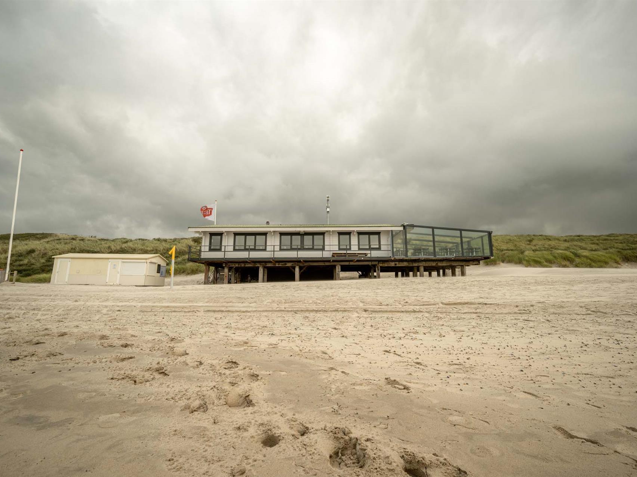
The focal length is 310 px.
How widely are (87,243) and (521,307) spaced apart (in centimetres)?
6211

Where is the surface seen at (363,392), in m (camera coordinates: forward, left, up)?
(3.40, -0.49, -1.68)

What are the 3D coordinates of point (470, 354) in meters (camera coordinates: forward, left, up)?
(4.94, -2.41, -1.86)

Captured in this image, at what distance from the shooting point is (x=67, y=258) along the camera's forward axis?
22.9 metres

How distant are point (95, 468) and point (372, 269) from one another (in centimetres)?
2130

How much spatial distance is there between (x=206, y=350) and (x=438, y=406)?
3.63m

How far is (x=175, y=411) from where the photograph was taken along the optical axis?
2.96 m

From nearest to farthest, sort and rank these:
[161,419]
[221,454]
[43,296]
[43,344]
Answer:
[221,454] < [161,419] < [43,344] < [43,296]

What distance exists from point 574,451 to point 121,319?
9064mm

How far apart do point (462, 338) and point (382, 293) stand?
586 centimetres

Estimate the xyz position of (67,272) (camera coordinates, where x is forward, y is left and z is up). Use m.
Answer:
(22.73, 17.89, -2.46)

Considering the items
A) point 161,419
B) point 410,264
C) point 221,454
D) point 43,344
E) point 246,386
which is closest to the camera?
point 221,454

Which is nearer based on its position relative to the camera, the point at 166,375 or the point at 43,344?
the point at 166,375

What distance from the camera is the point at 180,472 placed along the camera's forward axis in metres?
2.02

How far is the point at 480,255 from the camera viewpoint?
20996 mm

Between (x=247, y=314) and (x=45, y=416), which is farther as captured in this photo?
(x=247, y=314)

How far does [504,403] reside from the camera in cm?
314

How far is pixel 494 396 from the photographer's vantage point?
3344mm

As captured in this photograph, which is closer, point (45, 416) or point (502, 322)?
point (45, 416)

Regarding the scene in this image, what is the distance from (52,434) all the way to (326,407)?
7.33ft

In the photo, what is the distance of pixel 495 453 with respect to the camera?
88.5 inches

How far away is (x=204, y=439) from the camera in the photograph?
95.9 inches

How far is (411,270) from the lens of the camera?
23286 millimetres
